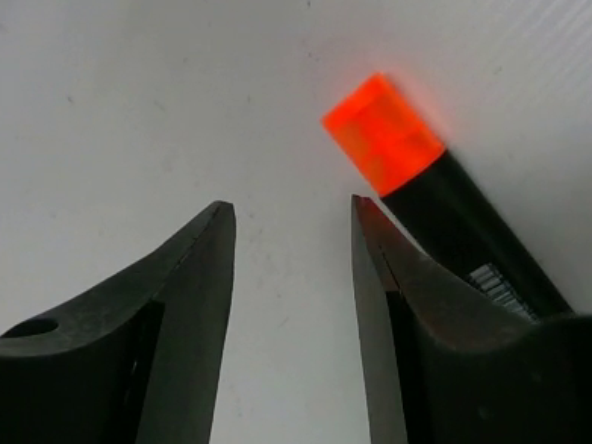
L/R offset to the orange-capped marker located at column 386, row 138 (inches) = right: 1
